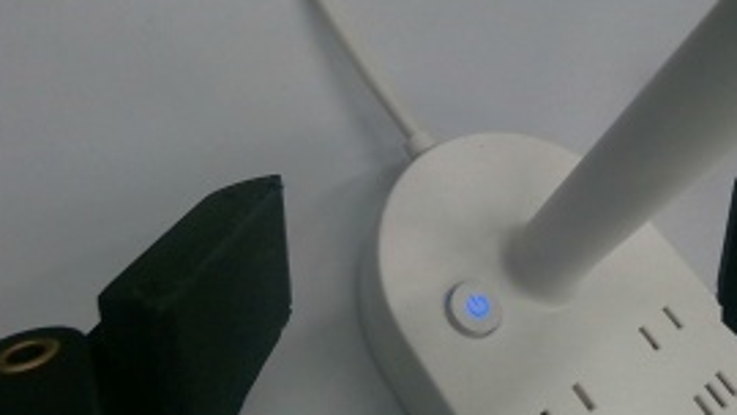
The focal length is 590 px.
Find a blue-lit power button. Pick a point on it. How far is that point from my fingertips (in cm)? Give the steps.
Where the fingertips would meet: pixel (501, 211), depth ≈ 11.4 cm
Blue-lit power button: pixel (473, 304), depth ≈ 16.3 cm
Forward = object depth - fingertip depth = 16.3 - 11.4 = 4.9 cm
Right of the fingertips ≈ -0.3 cm
Down from the fingertips ≈ 2.9 cm
Straight-line distance = √(forward² + right² + down²) = √(4.9² + (-0.3)² + 2.9²) = 5.7 cm
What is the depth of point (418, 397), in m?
0.162
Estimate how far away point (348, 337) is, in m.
0.181
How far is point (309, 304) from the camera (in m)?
0.183
